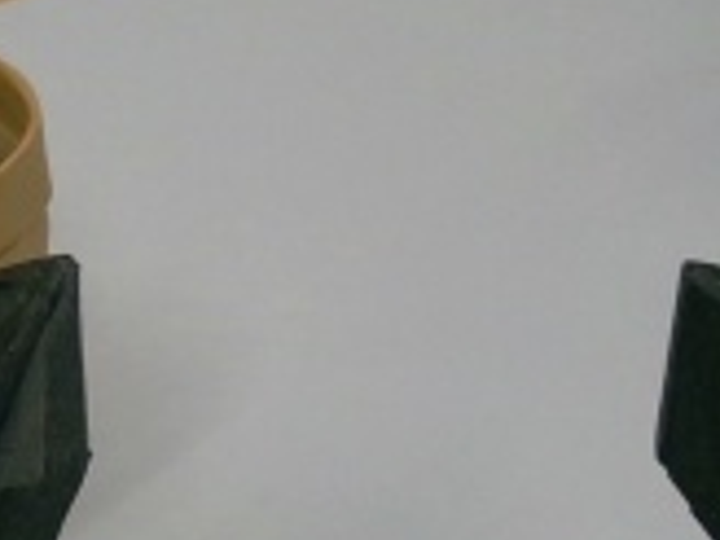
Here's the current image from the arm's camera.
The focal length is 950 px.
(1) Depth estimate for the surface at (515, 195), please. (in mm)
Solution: ~337 millimeters
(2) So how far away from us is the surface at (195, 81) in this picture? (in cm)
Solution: ~36.2 centimeters
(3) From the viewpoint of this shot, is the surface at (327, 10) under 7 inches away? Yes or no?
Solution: no
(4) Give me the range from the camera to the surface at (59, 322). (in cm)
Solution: ~8.7 centimeters
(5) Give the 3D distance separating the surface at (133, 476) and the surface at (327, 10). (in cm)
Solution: ~26.1 centimeters
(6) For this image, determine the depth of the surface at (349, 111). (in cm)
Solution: ~36.0 centimeters
